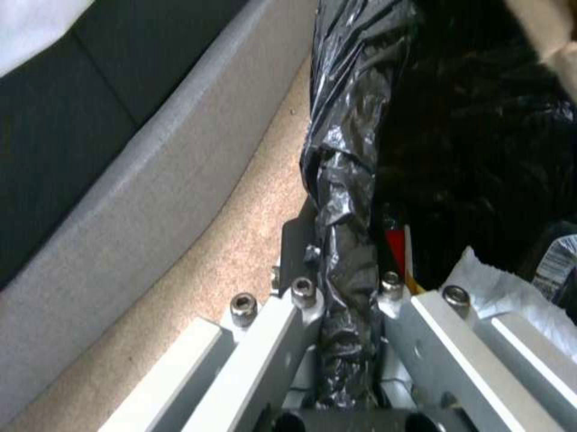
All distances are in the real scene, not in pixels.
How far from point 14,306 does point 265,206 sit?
36.7 cm

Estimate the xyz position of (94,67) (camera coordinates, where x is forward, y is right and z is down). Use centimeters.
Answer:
(33.5, -22.4, -13.1)

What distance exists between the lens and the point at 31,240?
352 millimetres

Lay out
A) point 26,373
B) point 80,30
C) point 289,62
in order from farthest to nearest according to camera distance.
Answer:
point 289,62 → point 26,373 → point 80,30

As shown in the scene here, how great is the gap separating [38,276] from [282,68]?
45.9 centimetres

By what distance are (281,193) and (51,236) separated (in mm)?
343

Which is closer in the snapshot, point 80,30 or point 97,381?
point 80,30

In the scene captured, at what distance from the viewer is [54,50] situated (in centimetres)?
30.2

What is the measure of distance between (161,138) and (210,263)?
0.184 metres

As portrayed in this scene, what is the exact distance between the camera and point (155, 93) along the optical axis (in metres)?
0.399

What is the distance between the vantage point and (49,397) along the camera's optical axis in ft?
1.569

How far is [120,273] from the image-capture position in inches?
17.65

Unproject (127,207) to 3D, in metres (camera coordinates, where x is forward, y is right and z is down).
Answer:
(0.404, -0.222, -0.010)

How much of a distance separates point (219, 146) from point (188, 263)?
166 millimetres

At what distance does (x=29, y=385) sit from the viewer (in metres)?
0.455

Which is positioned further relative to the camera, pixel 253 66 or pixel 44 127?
pixel 253 66

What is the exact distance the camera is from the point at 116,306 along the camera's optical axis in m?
0.476

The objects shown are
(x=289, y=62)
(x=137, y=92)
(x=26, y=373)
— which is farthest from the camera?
(x=289, y=62)

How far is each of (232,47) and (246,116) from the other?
0.312 ft

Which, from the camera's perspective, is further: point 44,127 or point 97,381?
point 97,381

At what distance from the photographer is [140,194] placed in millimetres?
409

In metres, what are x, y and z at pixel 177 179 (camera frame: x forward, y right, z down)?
(0.441, -0.166, -0.043)

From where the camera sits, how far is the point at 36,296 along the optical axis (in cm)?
38.5
